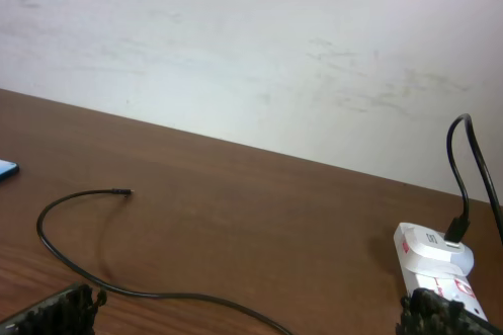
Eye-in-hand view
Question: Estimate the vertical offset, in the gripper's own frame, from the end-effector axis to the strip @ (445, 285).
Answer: down by 16.6 cm

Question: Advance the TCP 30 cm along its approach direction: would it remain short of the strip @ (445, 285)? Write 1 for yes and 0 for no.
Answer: 0

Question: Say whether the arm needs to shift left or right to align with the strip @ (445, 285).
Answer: right

